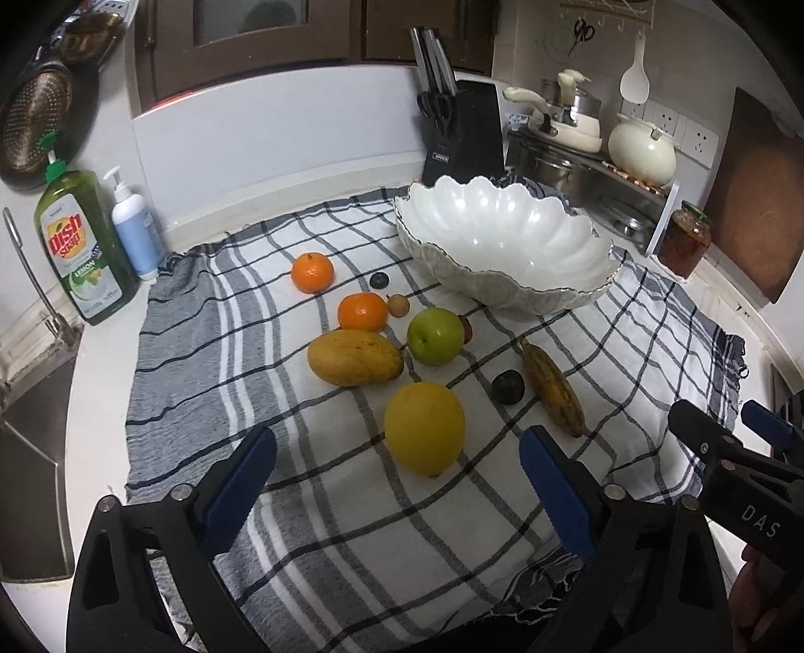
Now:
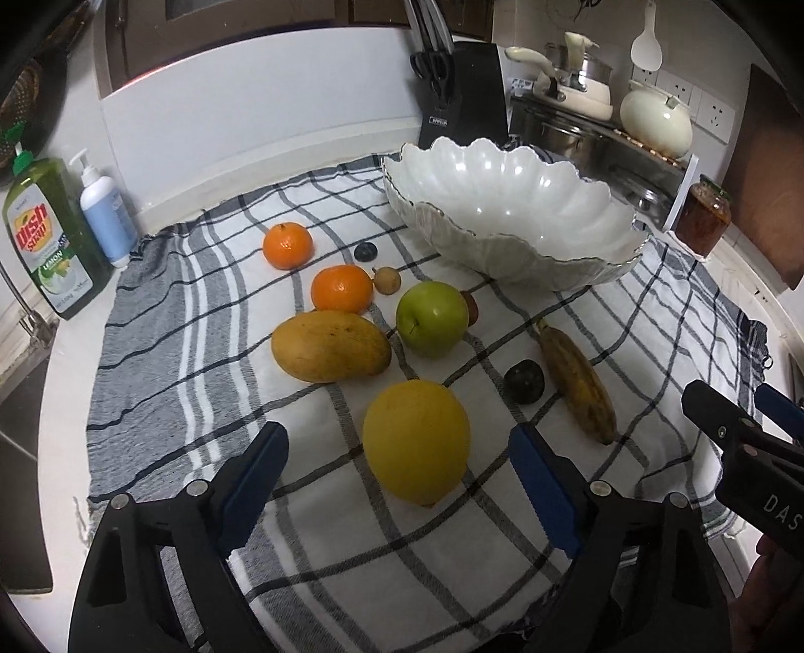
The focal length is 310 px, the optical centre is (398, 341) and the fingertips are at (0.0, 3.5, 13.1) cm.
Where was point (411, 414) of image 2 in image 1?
[422, 408]
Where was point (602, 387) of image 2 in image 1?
[572, 391]
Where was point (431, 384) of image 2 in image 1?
[437, 386]
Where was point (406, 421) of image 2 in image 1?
[418, 411]
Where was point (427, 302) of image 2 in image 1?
[432, 325]
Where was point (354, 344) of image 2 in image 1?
[375, 356]
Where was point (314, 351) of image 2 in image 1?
[344, 361]
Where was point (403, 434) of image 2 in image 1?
[416, 420]
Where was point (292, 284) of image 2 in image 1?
[317, 306]
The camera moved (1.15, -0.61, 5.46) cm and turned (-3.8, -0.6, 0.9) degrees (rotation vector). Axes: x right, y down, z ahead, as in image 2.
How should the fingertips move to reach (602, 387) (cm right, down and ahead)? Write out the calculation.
In image 1: (572, 391)
Lens distortion: too large to triangulate
Depth ≈ 16.9 cm
Right of the camera ≈ 13.3 cm
Down from the camera ≈ 3.0 cm
Offset = (right, down, depth) - fingertips = (13.3, 3.0, 16.9) - (0.0, 3.5, 13.1) = (13.3, -0.5, 3.8) cm
If I closed now, would that point be between the fingertips? no
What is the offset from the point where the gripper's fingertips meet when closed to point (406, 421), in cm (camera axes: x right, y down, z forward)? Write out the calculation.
In image 1: (418, 411)
Lens distortion: small
With the camera's turn undone = (418, 411) rotated by (3.8, 0.6, -0.9) degrees = (422, 389)
Parallax in y = 389 - 421 = -32 px
Pixels from centre = 389 - 341 = 48 px
Depth = (focal length * move down - pixels from centre * move ahead) / parallax = (310 * (-0.61) - 48 * 5.46) / (-32) = (-189.1 - 262.08) / (-32) = -451.18 / (-32) = 14.1 cm
Right of the camera = (x - centre x) * depth / focal length = (406 - 398) * 14.1 / 310 = 0.4 cm
Down from the camera = (y - centre y) * depth / focal length = (421 - 341) * 14.1 / 310 = 3.6 cm
Offset = (right, down, depth) - fingertips = (0.4, 3.6, 14.1) - (0.0, 3.5, 13.1) = (0.4, 0.1, 1.0) cm
If I closed now, would that point be between the fingertips? maybe
